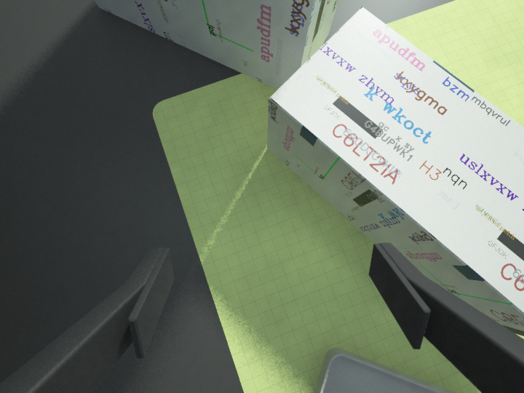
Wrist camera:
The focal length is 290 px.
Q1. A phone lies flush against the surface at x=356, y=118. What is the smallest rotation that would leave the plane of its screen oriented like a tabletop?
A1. approx. 0 degrees

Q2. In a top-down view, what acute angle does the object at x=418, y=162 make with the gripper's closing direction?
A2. approx. 44 degrees

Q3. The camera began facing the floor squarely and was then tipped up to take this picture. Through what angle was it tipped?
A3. approx. 11 degrees

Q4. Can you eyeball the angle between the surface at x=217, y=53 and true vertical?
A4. approx. 0 degrees

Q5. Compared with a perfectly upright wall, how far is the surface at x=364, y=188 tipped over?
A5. approx. 0 degrees

